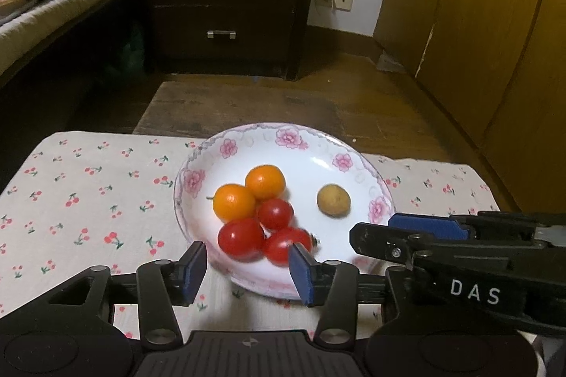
How broad is the small tan fruit at <333, 200>? -> Approximately 3.1cm
How far does the cherry-print cloth at <73, 207> sit from the small tan fruit at <333, 200>? -> Approximately 23.7cm
Compare the small tan fruit at <333, 200> with the dark nightstand at <226, 2>: which one is closer to the camera? -> The small tan fruit
Say the depth of the cherry-print cloth at <73, 207>. -> Approximately 24.2cm
